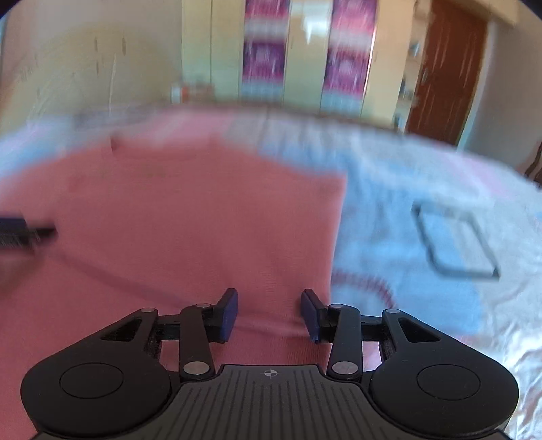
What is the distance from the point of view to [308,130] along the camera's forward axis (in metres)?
0.42

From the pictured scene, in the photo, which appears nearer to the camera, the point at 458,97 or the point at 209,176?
the point at 209,176

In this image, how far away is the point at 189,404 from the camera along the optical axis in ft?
0.14

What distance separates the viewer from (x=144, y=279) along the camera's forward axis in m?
0.17

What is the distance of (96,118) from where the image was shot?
19.03 inches

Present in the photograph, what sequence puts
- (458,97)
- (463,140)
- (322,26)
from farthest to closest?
1. (463,140)
2. (458,97)
3. (322,26)

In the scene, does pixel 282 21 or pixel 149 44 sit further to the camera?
pixel 282 21

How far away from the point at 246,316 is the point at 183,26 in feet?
8.58

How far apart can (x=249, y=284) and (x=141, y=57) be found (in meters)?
1.95

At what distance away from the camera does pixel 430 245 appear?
0.22 m

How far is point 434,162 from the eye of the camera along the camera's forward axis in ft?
1.25

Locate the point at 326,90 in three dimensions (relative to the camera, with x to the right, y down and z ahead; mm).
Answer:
(493, -1326, 2008)

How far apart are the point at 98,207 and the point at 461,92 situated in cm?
346.9

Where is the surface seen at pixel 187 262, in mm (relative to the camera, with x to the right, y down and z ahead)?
(-66, 22, 190)

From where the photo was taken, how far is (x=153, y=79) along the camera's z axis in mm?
1537

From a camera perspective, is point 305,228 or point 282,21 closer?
point 305,228

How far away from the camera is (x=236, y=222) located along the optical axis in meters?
0.23

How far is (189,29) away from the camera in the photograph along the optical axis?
1669mm

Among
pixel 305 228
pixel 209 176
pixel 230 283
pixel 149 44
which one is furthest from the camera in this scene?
pixel 149 44

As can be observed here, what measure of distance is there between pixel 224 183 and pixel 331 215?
0.393 feet

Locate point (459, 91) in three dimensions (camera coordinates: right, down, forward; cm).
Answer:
(223.3, -171.2, 200.9)

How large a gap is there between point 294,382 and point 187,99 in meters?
2.34

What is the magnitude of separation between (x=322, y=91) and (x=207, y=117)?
1992 millimetres
